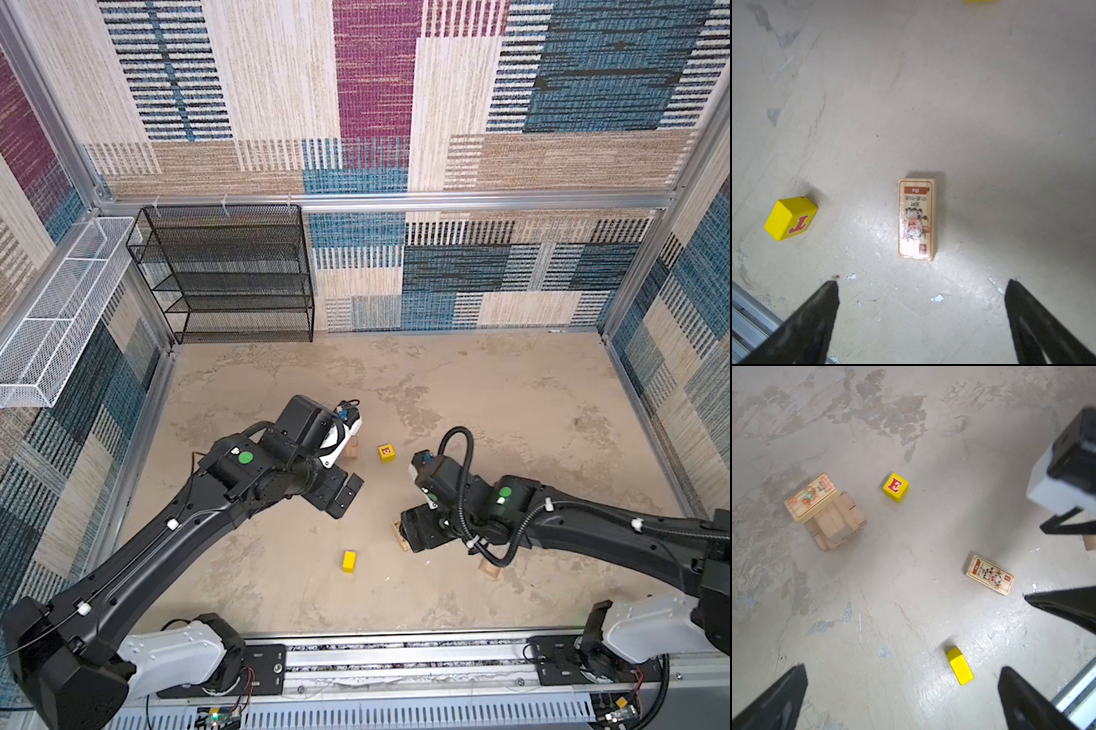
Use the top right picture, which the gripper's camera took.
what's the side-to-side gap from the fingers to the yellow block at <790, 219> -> left 0.107 metres
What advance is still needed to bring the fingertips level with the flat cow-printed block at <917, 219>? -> 0.069 metres
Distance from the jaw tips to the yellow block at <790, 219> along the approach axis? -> 0.078 metres
